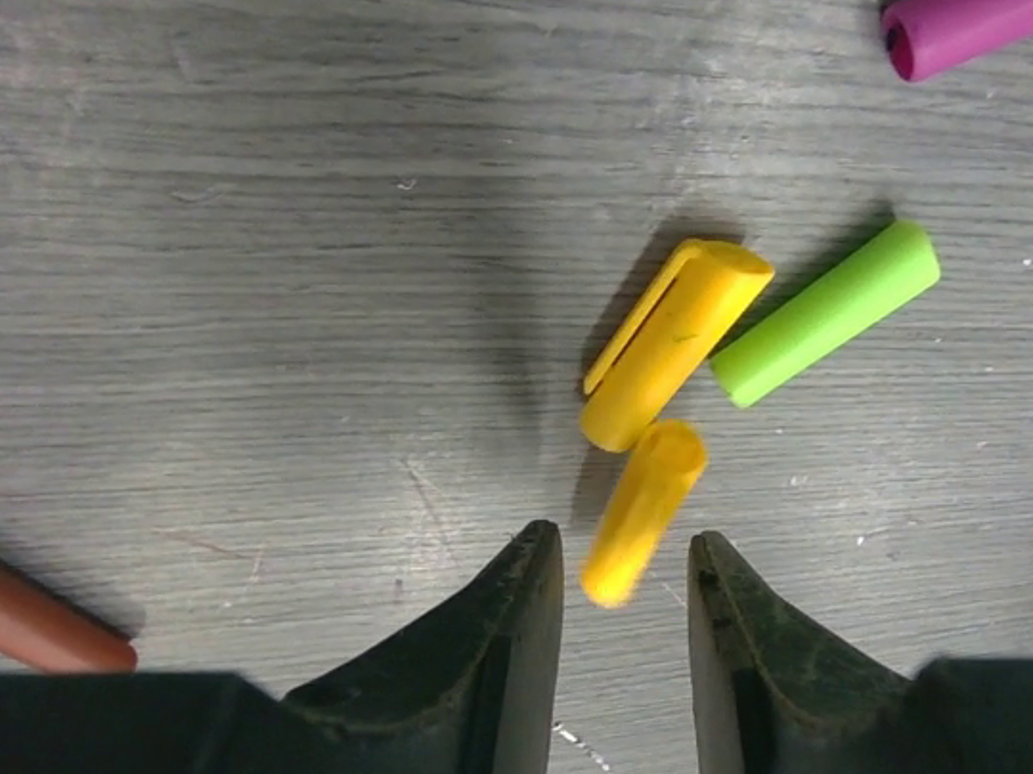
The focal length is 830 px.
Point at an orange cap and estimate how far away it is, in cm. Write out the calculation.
Position in the image: (643, 511)
Opposite edges: (612, 497), (667, 528)
Span in pixels = √((667 − 612)² + (528 − 497)²) = 63 px
Physical span ≈ 1.2 cm
Distance = focal length × physical span / span in pixels = 830 × 1.2 / 63 = 15.8 cm
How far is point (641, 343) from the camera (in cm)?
13.6
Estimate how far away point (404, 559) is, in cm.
16.7
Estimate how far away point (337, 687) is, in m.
0.08
